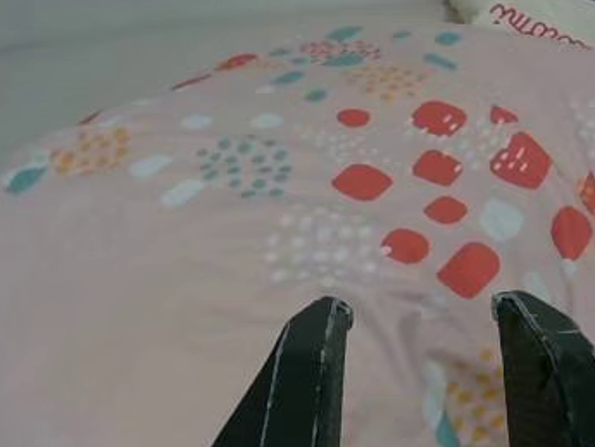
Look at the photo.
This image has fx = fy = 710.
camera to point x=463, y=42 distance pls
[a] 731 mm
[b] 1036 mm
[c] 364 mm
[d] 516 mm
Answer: d
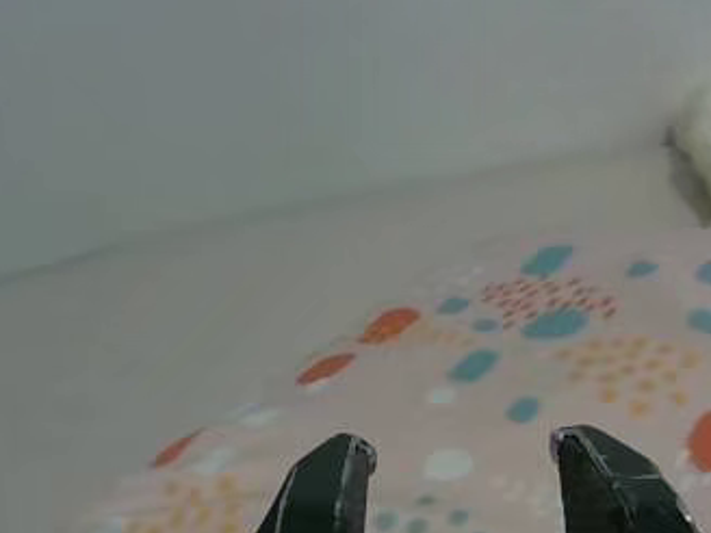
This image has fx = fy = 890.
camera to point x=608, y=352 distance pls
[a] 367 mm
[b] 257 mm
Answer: a
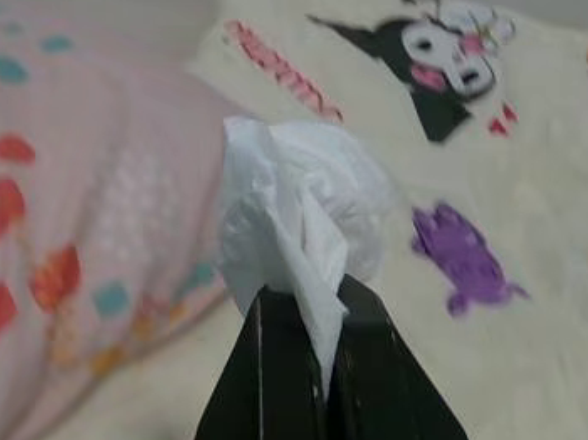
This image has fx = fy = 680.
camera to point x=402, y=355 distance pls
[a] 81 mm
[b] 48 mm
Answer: a
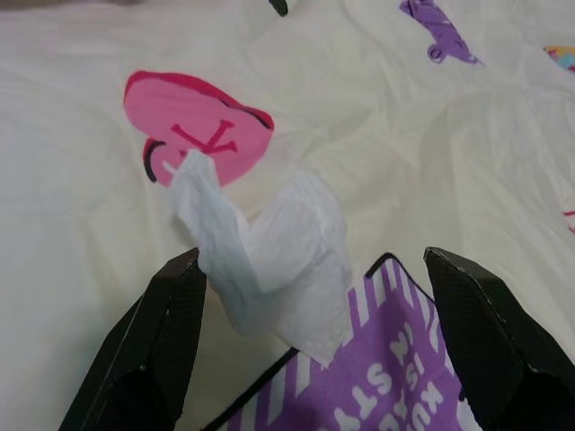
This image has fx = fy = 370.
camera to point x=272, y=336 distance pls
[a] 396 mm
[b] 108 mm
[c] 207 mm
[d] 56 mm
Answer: b
